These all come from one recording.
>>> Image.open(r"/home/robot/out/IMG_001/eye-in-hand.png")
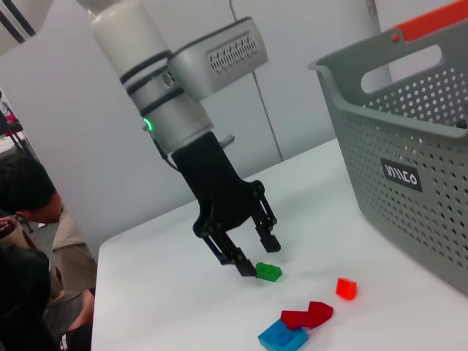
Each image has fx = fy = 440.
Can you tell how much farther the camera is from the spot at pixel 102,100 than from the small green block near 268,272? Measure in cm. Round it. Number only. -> 25
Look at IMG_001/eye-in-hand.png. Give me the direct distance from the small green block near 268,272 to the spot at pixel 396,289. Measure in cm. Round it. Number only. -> 14
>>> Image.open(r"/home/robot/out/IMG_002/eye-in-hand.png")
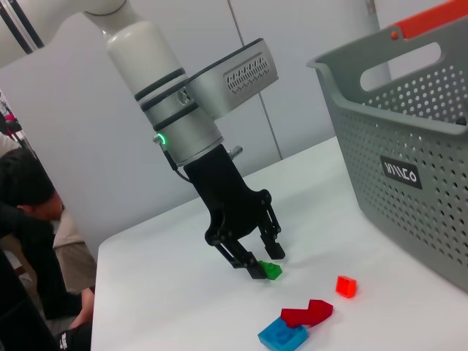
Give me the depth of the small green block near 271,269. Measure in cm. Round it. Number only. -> 50
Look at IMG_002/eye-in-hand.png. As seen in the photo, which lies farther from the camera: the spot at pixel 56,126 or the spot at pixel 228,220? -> spot at pixel 56,126
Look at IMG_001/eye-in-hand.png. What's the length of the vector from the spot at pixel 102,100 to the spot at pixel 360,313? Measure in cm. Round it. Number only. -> 54
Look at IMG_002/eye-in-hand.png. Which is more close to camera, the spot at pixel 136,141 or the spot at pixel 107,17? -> spot at pixel 107,17
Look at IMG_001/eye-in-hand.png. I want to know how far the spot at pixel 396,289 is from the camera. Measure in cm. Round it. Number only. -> 42
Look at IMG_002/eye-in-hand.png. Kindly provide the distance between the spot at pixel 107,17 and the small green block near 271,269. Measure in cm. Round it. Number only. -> 32
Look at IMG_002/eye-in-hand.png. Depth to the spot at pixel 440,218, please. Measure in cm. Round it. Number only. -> 36
